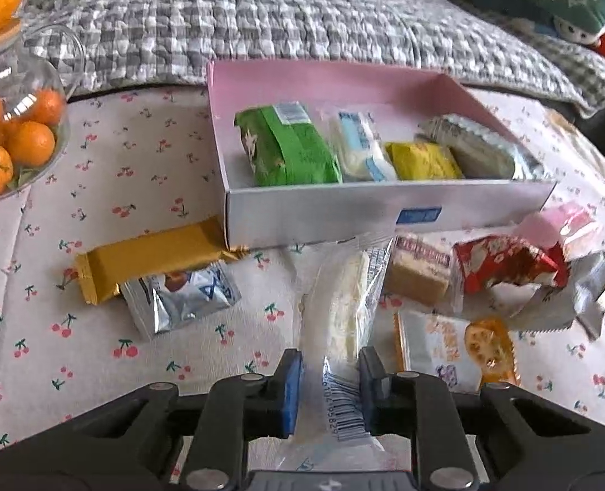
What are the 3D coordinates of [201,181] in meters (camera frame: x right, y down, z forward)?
(-0.074, -0.047, 0.294)

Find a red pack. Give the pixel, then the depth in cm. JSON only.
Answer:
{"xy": [503, 261], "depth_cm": 22.4}

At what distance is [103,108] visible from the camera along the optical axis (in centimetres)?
35.1

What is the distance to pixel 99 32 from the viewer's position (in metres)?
0.350

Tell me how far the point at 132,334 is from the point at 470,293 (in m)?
0.192

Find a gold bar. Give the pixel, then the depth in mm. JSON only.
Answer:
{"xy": [148, 261], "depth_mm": 227}

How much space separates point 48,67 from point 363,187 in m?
0.296

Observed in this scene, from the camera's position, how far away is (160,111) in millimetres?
353

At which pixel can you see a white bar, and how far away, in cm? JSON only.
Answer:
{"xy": [340, 306], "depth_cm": 14.2}

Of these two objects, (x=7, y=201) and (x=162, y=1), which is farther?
(x=162, y=1)

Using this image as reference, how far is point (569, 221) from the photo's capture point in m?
0.270

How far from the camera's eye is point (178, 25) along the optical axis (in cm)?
36.8

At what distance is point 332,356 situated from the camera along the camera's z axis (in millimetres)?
132

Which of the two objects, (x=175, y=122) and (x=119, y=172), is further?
(x=175, y=122)

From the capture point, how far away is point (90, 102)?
1.163ft

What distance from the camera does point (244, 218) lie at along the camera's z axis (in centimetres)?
23.1

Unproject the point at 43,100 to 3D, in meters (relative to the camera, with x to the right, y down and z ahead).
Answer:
(-0.217, -0.121, 0.280)

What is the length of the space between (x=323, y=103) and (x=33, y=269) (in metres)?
0.294

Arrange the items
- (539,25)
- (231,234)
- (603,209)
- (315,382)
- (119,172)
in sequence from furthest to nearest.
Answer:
(539,25), (603,209), (119,172), (231,234), (315,382)

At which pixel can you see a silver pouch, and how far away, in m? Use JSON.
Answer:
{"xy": [179, 301], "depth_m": 0.209}

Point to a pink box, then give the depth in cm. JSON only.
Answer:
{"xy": [314, 75], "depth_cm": 37.1}

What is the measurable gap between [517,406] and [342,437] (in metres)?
0.061

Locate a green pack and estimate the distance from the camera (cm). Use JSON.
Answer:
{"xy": [285, 145], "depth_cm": 25.3}
